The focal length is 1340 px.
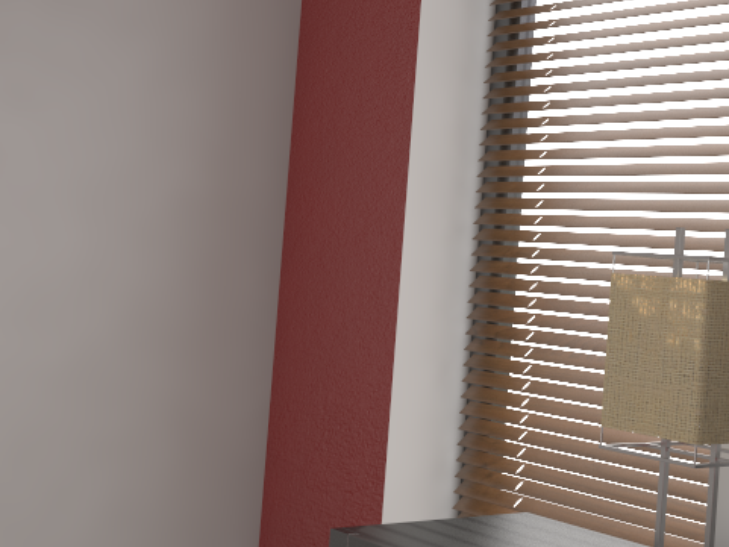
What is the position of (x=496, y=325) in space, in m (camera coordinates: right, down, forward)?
(0.29, 0.11, 2.94)

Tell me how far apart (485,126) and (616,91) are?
0.35 m

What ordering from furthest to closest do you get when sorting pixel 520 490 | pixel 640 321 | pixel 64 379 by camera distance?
pixel 64 379, pixel 520 490, pixel 640 321

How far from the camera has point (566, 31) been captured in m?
2.86

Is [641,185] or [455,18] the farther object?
[455,18]

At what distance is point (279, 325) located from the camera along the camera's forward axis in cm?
331

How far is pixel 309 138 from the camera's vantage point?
10.7ft

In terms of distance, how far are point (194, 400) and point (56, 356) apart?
0.35 meters

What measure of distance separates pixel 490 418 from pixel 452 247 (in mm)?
389

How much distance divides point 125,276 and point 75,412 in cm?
32

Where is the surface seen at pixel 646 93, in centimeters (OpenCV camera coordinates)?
(55, -35, 259)

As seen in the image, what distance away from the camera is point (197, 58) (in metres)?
3.17

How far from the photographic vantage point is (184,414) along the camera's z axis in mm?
3201

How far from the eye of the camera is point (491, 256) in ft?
9.58

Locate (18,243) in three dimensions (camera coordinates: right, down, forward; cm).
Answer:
(-73, -7, 296)

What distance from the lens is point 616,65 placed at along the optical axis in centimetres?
265

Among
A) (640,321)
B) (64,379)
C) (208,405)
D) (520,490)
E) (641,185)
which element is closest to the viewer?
(640,321)

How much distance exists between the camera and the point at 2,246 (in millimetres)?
2944

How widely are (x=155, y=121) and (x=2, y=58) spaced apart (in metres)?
0.36

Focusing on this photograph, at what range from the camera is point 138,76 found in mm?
3092

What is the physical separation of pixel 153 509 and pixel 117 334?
42 cm

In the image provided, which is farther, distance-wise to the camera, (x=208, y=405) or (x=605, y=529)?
(x=208, y=405)

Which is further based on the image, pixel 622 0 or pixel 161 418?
pixel 161 418
